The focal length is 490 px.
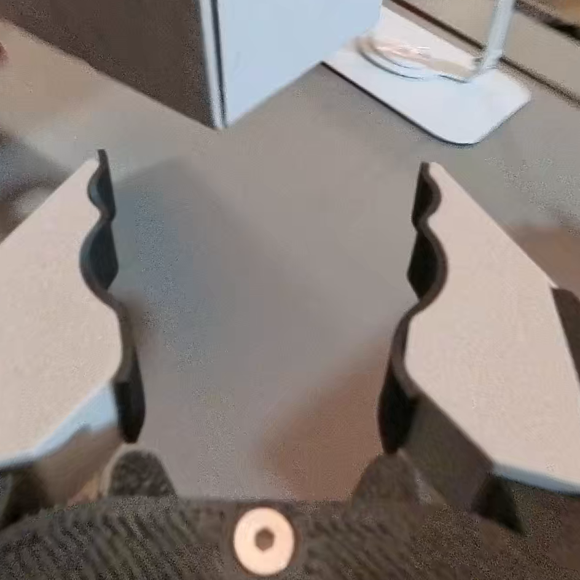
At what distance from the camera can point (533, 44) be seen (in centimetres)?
55.7

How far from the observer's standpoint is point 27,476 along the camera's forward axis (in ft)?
0.210

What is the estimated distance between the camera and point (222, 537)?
55 mm

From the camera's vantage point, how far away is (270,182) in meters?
0.311

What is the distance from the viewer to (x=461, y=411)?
7.2cm

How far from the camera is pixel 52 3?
0.173m

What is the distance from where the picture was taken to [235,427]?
0.222m

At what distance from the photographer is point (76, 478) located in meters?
0.072

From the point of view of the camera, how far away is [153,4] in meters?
0.141
